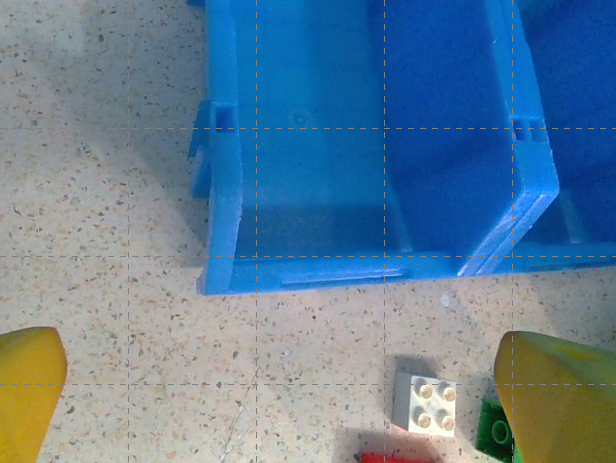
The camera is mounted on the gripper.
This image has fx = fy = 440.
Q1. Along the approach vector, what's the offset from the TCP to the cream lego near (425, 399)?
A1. approximately 109 mm

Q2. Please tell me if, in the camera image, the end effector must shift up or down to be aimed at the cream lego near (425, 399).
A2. down

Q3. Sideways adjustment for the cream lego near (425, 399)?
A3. right 89 mm

